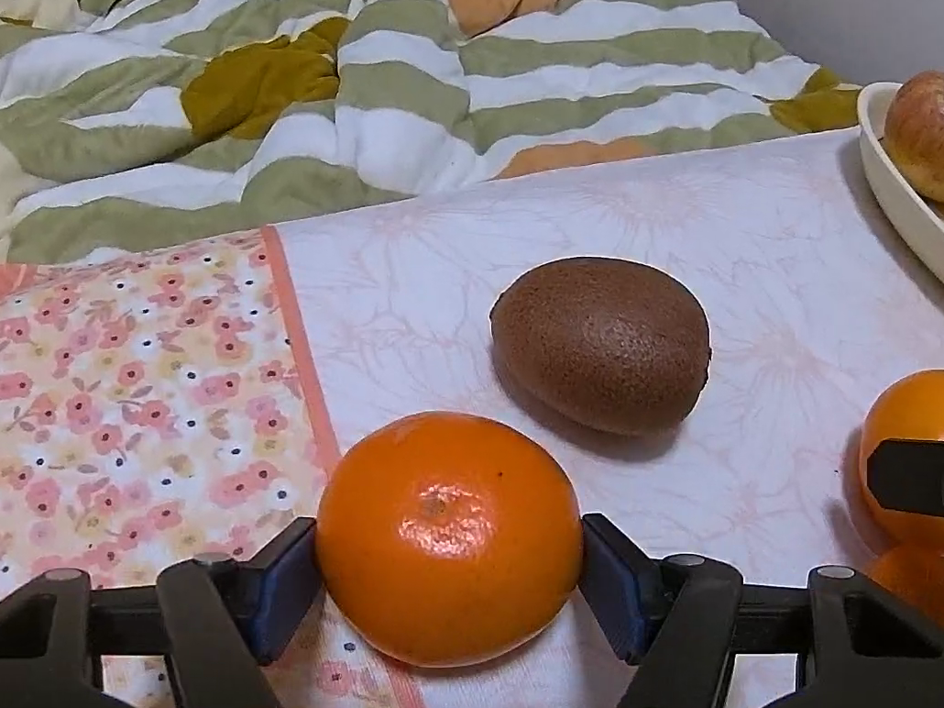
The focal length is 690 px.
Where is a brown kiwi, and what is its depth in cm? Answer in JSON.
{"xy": [602, 339], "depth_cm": 17.3}
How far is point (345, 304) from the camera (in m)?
0.215
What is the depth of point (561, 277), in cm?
18.4
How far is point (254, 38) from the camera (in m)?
0.649
